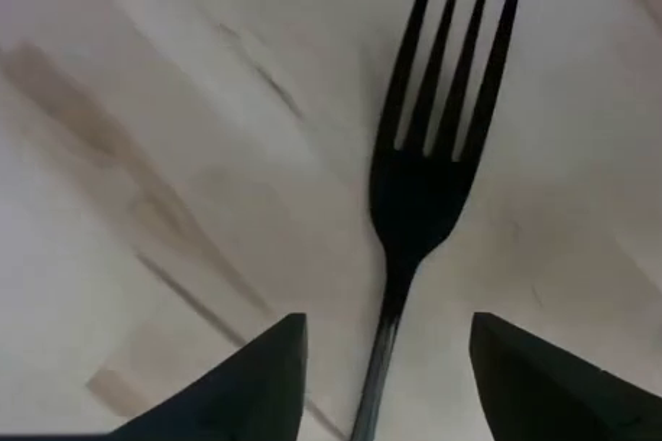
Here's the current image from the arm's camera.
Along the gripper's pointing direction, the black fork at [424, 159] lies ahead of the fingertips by 1.2 centimetres.
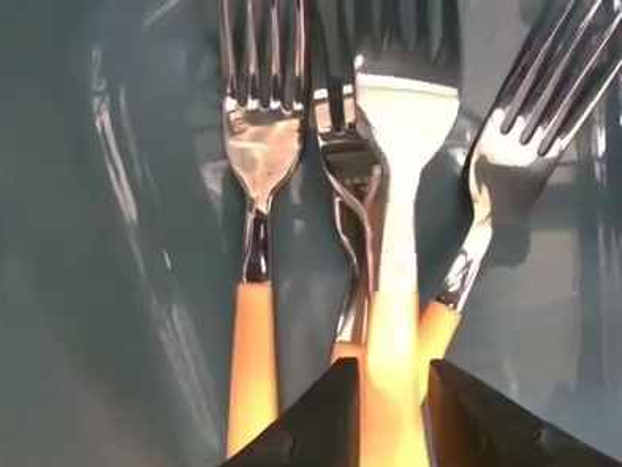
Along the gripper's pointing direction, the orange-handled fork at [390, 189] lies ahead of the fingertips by 1.8 centimetres.
